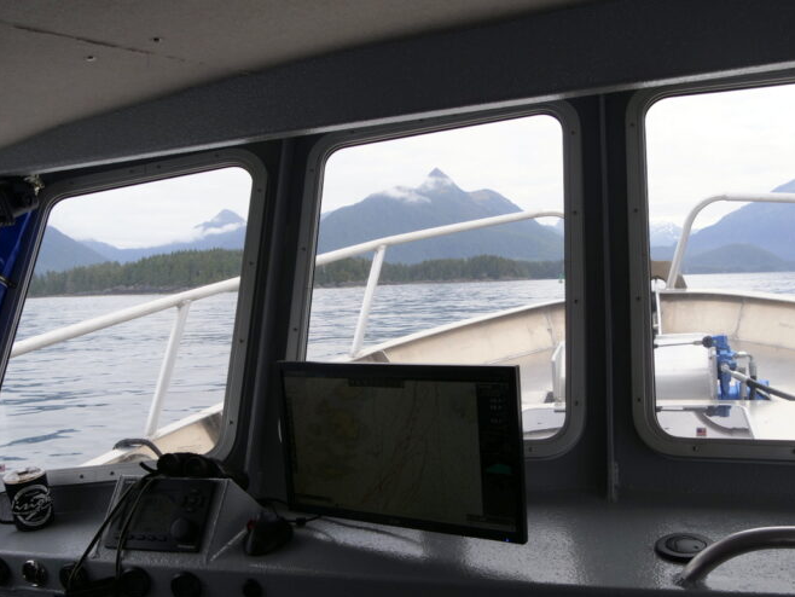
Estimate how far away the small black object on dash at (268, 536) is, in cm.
175.4
